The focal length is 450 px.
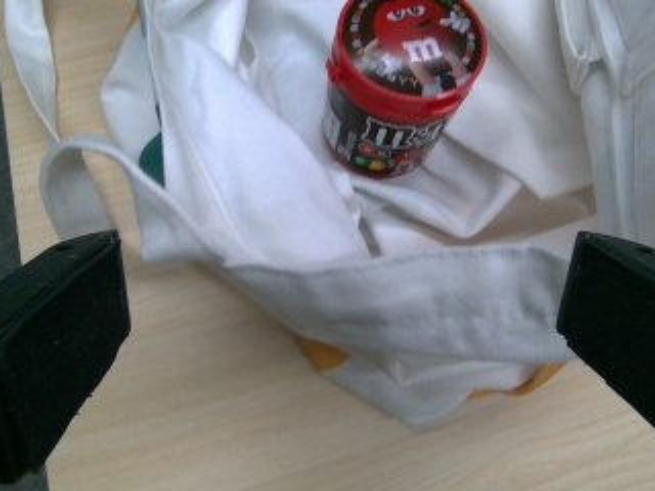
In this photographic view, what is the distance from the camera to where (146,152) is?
235 mm

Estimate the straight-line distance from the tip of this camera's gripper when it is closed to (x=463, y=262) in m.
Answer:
0.04

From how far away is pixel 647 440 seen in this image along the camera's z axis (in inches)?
8.67

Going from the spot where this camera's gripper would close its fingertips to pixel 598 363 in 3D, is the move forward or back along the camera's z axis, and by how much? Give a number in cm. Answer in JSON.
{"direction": "back", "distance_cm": 2.6}

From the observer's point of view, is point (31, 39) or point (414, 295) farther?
point (31, 39)

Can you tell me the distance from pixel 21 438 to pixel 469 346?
4.83 inches

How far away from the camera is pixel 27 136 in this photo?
0.827 feet

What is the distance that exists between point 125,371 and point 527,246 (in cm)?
19.0

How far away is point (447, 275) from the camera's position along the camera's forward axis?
0.14 metres

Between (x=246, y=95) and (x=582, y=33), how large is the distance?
160 mm

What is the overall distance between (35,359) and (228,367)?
0.16m

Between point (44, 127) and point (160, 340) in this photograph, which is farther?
point (44, 127)

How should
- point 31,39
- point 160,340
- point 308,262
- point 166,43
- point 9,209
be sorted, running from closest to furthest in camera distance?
point 308,262 → point 166,43 → point 160,340 → point 31,39 → point 9,209

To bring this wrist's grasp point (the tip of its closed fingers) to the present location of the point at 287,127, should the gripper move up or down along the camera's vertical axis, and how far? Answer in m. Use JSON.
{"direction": "up", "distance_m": 0.053}

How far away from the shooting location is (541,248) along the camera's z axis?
0.419ft

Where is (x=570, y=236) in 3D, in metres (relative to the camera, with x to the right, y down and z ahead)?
(0.101, -0.004, 0.189)

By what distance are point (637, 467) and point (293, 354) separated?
6.82 inches

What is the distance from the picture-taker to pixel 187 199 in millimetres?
169

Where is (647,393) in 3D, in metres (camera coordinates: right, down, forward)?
(0.054, 0.025, 0.076)

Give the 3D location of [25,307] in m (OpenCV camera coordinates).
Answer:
(-0.043, 0.009, 0.061)

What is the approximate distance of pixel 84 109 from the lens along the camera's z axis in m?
0.26

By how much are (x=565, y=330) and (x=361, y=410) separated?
0.470 ft

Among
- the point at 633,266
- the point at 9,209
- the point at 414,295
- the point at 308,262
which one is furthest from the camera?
the point at 9,209

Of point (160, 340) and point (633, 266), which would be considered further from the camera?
point (160, 340)

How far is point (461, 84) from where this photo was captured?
18.1cm

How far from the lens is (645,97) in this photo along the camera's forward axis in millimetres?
170

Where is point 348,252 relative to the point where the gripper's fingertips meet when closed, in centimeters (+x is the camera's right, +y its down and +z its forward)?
(0.2, 0.1, 6.3)
